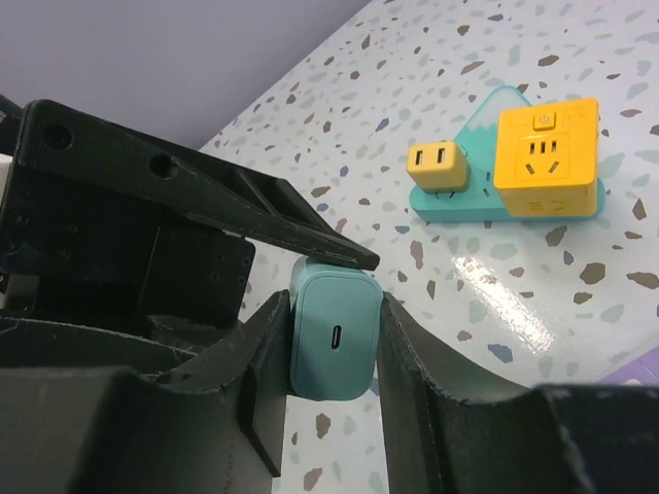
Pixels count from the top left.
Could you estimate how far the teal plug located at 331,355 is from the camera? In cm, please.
12.7 centimetres
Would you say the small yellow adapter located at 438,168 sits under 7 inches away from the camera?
Nope
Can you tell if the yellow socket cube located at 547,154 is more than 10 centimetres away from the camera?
Yep
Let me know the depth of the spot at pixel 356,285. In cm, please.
12.7 centimetres
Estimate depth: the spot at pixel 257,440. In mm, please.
85 millimetres
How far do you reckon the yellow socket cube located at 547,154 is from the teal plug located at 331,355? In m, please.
0.207 metres
